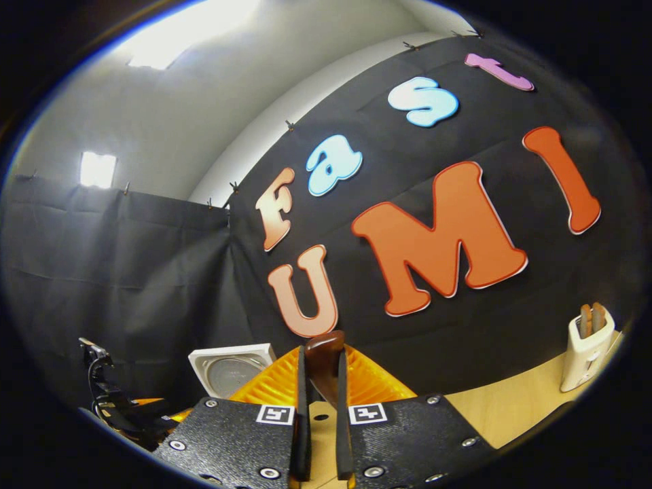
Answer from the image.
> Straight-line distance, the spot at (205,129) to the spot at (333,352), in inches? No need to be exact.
82 in
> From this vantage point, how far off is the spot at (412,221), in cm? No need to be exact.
47 cm
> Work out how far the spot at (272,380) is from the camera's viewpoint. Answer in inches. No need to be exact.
3 in
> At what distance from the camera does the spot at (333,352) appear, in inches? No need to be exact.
5 in
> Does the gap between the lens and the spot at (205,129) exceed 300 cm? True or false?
false
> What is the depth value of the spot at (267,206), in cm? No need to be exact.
95 cm
